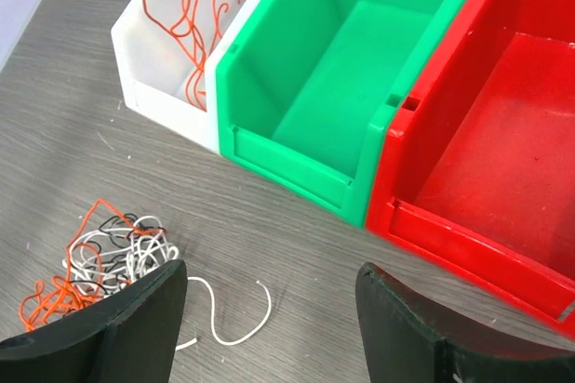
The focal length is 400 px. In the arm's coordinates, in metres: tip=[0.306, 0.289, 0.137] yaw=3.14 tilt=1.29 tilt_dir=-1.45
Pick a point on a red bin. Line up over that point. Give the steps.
Red bin: at (523, 194)
Spot straight below the gripper: (347, 318)
Error right in the image ≈ 0.112 m
Error up in the image ≈ 0.063 m
Image right, in the arm's axes = (cos(yaw), sin(yaw)) = (cos(3.14), sin(3.14)) = (-1.000, 0.002)
Image up, in the arm's axes = (-sin(yaw), cos(yaw)) = (-0.002, -1.000)
Move = error right × image right + error up × image up = 0.112 × (-1.000, 0.002) + 0.063 × (-0.002, -1.000) = (-0.112, -0.063) m
Goal = tip + move = (0.306, 0.289) + (-0.112, -0.063) = (0.194, 0.226) m
Distance to move = √((-0.112)² + (-0.063)²) = 0.129 m
Lined up to begin with (within 0.02 m)? 0.129 ≥ 0.02, so no
